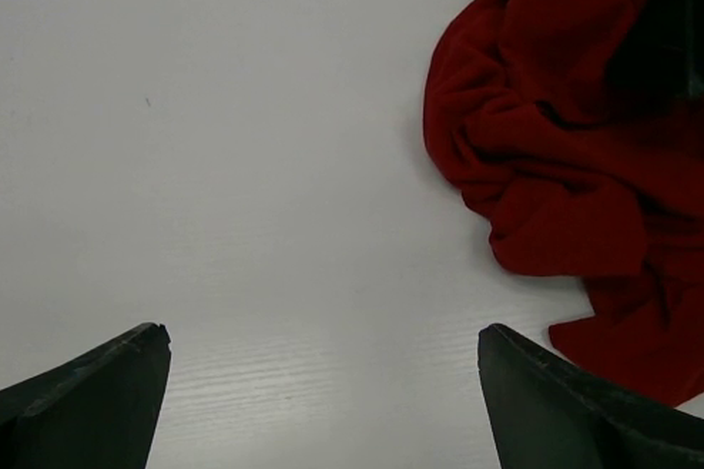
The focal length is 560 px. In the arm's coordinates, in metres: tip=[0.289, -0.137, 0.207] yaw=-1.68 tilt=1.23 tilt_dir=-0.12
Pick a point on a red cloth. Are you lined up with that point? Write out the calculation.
Red cloth: pixel (666, 205)
Spot straight below the gripper: (327, 408)
Offset right in the image ≈ 0.207 m
Offset up in the image ≈ 0.116 m
Image right, in the arm's axes = (cos(yaw), sin(yaw)) = (cos(-1.68), sin(-1.68)) = (-0.109, -0.994)
Image up, in the arm's axes = (-sin(yaw), cos(yaw)) = (0.994, -0.109)
Move = offset right × image right + offset up × image up = 0.207 × (-0.109, -0.994) + 0.116 × (0.994, -0.109) = (0.093, -0.218) m
Goal = tip + move = (0.289, -0.137) + (0.093, -0.218) = (0.382, -0.355) m
Distance to move = √(0.093² + (-0.218)²) = 0.237 m
Lined up (within 0.02 m)? 0.237 ≥ 0.02, so no
